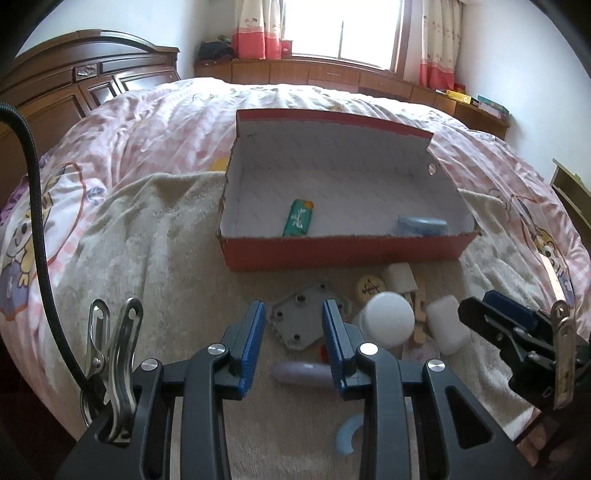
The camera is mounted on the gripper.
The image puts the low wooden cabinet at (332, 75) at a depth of 1.769 m.
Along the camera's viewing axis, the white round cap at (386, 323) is 0.143 m out.
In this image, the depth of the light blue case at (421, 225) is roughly 0.184 m.
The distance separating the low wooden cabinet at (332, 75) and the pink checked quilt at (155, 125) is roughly 2.069 m.
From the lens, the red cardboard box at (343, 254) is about 0.193 m away.
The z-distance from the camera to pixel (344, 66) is 1.701 m.
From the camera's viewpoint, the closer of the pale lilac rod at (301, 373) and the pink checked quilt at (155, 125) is the pale lilac rod.
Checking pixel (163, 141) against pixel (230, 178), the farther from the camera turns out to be pixel (163, 141).
